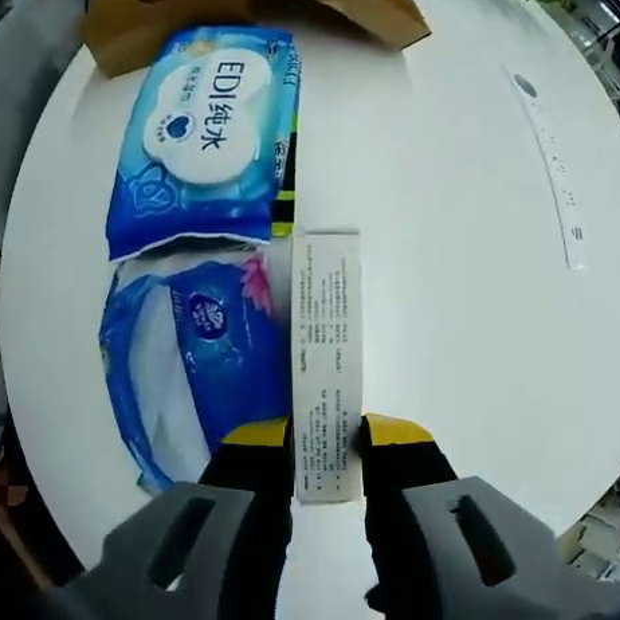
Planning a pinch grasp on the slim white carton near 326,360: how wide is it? ~27 millimeters
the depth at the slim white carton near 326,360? ~103 millimeters
